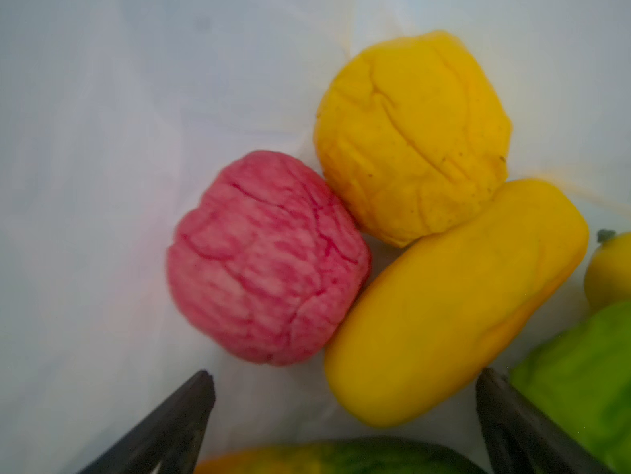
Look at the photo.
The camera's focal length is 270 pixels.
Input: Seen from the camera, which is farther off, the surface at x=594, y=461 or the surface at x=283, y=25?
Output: The surface at x=283, y=25
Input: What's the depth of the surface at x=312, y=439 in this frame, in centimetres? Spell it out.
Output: Twelve centimetres
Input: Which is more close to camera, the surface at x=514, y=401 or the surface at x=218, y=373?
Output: The surface at x=514, y=401
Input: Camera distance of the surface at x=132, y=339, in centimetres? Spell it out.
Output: Fourteen centimetres
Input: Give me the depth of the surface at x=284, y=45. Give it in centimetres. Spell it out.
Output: Twenty centimetres
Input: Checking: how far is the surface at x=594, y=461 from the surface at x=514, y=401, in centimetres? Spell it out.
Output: Two centimetres
